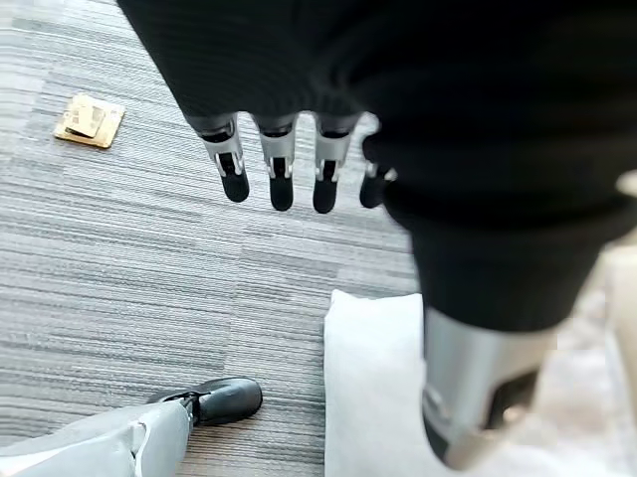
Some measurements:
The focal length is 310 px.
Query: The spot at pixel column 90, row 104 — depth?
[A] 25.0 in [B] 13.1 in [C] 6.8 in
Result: A
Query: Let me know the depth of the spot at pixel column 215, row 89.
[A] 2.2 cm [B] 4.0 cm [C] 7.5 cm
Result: C
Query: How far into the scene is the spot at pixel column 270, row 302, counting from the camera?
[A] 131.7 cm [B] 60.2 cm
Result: B
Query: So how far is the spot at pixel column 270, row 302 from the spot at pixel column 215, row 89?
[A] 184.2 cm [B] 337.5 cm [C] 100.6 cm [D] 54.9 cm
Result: D
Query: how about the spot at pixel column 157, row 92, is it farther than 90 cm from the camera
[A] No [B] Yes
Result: A
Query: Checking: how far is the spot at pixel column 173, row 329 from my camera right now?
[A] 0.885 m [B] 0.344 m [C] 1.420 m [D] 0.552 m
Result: D
